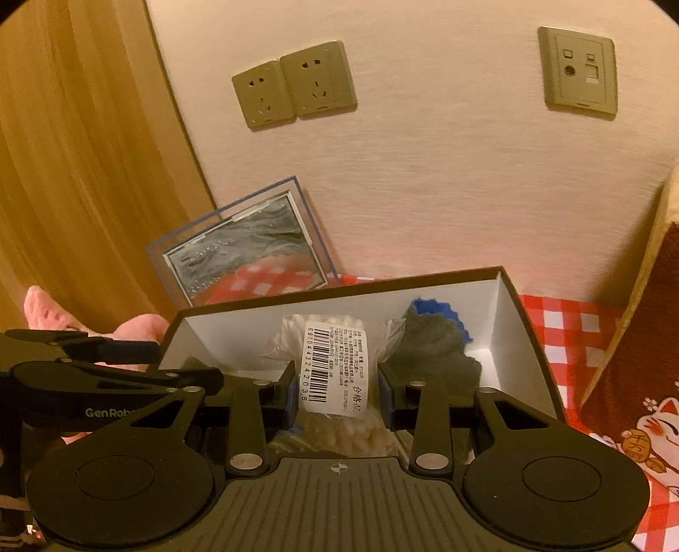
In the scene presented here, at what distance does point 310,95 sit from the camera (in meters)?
0.333

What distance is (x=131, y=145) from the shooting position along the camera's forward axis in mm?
360

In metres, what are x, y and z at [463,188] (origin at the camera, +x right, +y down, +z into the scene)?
(0.147, -0.124, 0.339)

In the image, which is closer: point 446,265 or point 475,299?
point 475,299

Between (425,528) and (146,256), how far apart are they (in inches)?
19.84

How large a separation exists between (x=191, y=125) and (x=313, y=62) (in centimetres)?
25.4

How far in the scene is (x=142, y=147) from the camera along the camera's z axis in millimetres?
378

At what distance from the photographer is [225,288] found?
15.86 inches

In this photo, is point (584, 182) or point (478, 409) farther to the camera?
point (584, 182)

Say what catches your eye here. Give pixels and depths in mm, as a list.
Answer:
- box (516, 306): 233 mm

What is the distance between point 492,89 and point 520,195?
0.412 feet

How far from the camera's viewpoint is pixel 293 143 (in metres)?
0.394

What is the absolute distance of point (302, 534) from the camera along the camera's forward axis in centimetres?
3.9

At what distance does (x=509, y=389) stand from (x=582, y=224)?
21.6 centimetres

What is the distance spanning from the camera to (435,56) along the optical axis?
24.9 cm

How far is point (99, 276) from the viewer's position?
354 mm

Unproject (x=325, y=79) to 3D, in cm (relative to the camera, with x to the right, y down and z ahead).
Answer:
(-1.5, -25.2, 31.2)

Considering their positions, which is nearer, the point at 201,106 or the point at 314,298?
the point at 314,298
